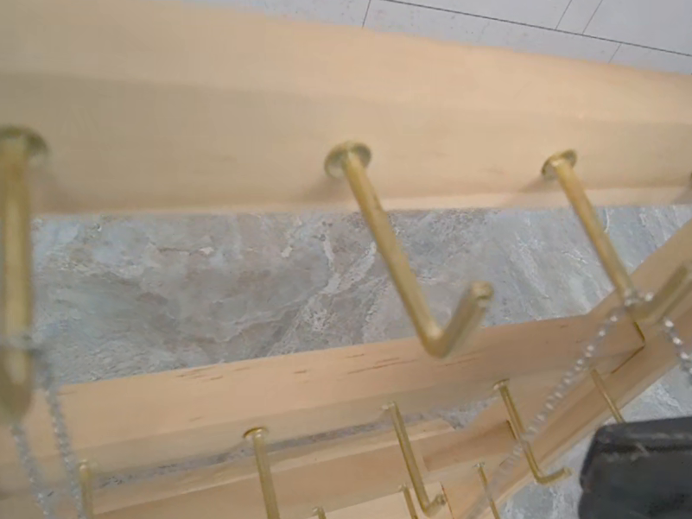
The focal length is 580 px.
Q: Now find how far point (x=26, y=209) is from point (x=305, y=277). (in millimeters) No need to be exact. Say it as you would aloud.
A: Three hundred thirty-one millimetres
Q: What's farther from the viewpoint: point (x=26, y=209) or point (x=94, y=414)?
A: Point (x=94, y=414)
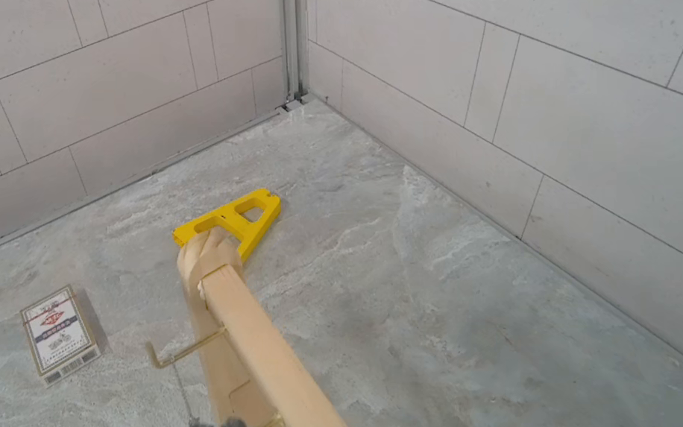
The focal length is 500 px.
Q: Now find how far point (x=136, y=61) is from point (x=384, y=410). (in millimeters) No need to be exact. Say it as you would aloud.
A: Five hundred ten millimetres
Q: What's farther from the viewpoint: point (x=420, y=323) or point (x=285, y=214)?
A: Point (x=285, y=214)
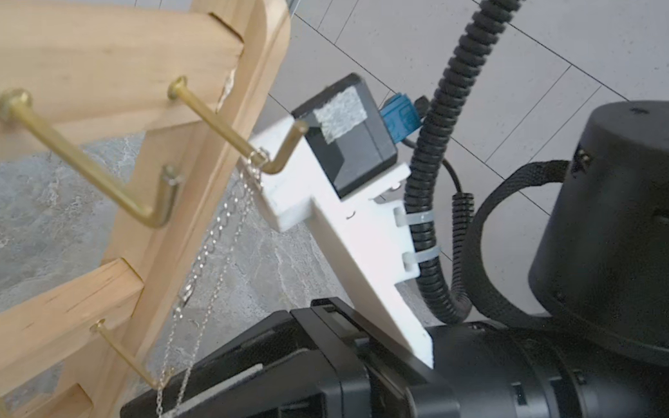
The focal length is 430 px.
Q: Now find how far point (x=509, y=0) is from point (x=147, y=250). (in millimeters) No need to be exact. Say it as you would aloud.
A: One hundred twenty-nine millimetres
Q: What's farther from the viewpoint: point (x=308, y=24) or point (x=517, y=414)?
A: Point (x=308, y=24)
